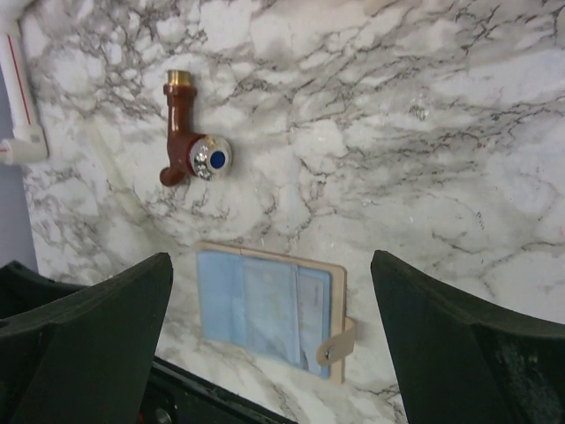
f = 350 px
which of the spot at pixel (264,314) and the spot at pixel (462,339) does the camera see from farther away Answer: The spot at pixel (264,314)
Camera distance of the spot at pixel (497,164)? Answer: Around 20.1 cm
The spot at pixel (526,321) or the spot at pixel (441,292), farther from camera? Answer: The spot at pixel (441,292)
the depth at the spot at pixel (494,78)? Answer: Around 19.4 cm
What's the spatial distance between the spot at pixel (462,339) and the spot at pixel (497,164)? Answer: Around 16.5 cm
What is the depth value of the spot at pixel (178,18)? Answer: Around 31.4 cm
